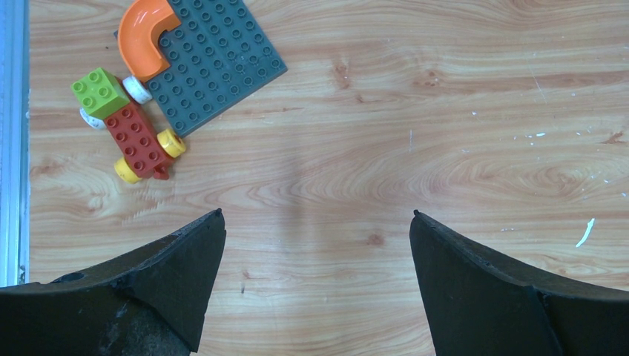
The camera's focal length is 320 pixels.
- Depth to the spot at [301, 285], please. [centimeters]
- 31.3 centimeters
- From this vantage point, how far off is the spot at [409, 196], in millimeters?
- 319 millimeters
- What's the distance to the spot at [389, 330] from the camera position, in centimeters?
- 31.0 centimeters
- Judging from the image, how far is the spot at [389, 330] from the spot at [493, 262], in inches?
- 9.9 inches
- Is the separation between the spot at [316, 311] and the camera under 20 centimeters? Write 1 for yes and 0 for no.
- 0
